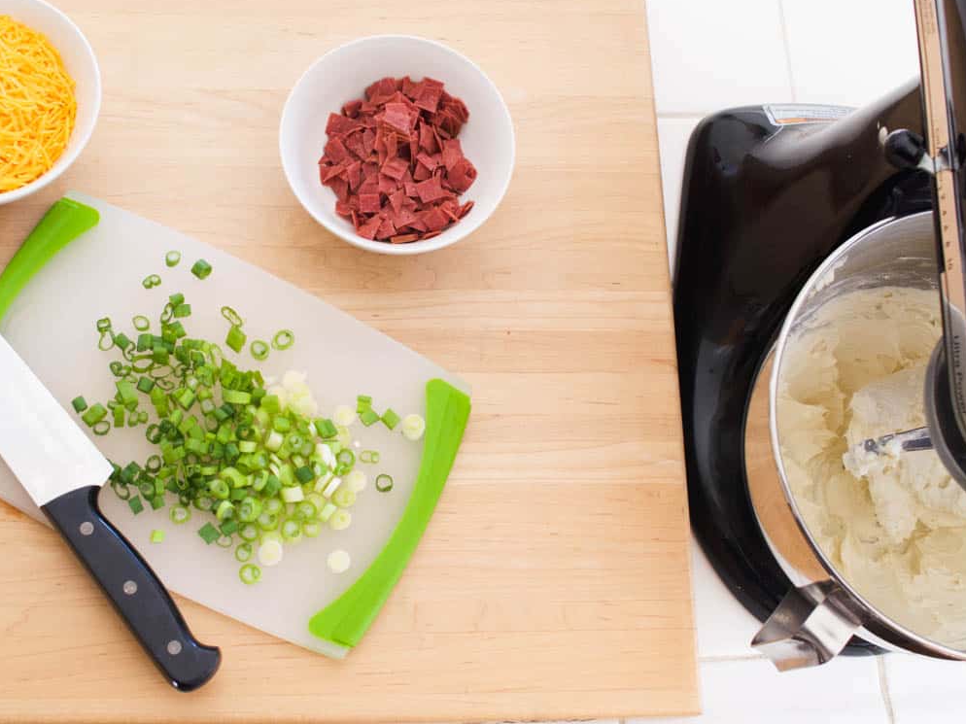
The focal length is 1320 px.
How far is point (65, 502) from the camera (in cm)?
70.8
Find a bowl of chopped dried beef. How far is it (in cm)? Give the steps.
Position in the image: (396, 145)
Edges: (283, 112), (511, 175)
Span in the image = sqrt((511 - 283)^2 + (175 - 112)^2) = 237 px
Real span: about 13.4 cm
Depth = focal length * real span / span in the image = 1320 * 13.4 / 237 = 74.6 cm
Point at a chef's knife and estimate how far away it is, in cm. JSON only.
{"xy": [38, 449], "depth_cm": 71.5}
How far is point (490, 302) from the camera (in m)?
0.765
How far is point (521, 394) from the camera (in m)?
0.757
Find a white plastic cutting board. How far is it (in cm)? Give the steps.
Position in the image: (265, 309)
Edges: (46, 267), (382, 547)
Span in the image = sqrt((382 - 46)^2 + (547 - 267)^2) = 437 px
Real span: about 24.9 cm
Depth = focal length * real span / span in the image = 1320 * 24.9 / 437 = 75.2 cm
